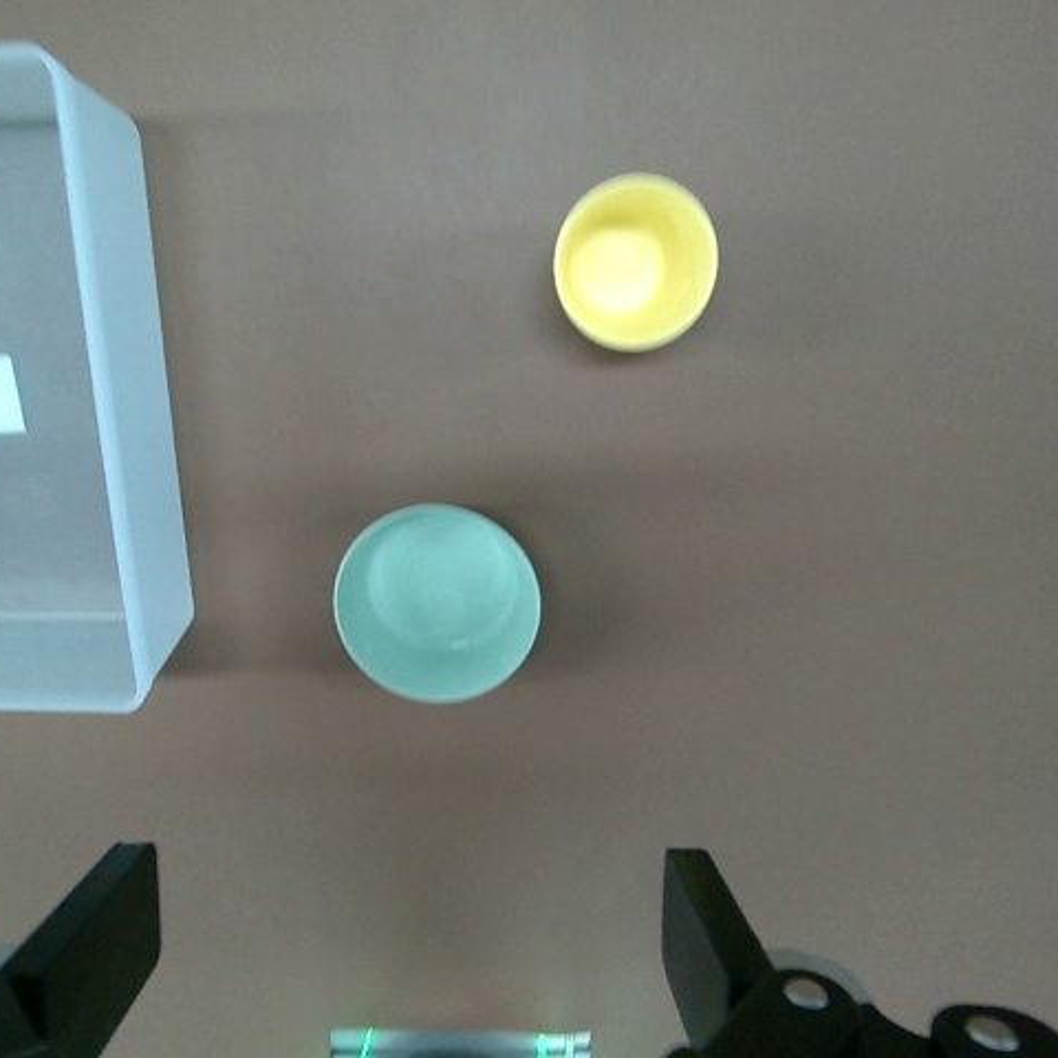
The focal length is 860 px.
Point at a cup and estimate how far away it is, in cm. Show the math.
Pixel: (633, 263)
Edge pixels: (635, 175), (635, 351)
Size in pixels = 351 - 175 = 176 px
Real size ≈ 9.2 cm
Distance from the camera = focal length · real size / size in pixels = 860 · 9.2 / 176 = 45.0 cm
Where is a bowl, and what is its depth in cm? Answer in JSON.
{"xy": [437, 602], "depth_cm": 54.0}
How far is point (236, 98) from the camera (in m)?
0.466
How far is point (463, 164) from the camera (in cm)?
47.4
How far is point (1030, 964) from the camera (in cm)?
61.3
